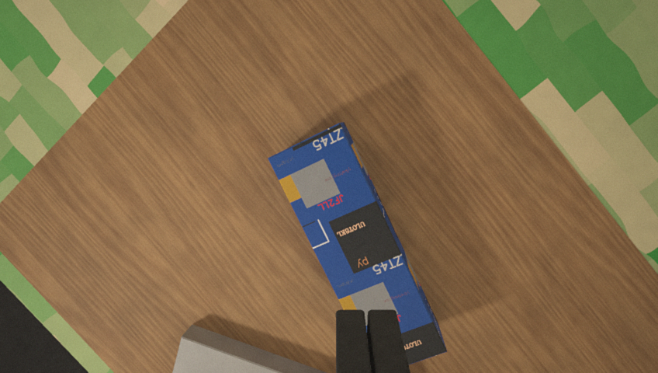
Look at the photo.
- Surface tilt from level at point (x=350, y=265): 0°
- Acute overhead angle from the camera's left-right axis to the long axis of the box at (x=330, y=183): 64°
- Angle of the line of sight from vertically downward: 12°
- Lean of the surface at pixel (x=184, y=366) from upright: 90°
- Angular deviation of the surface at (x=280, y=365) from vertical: 0°
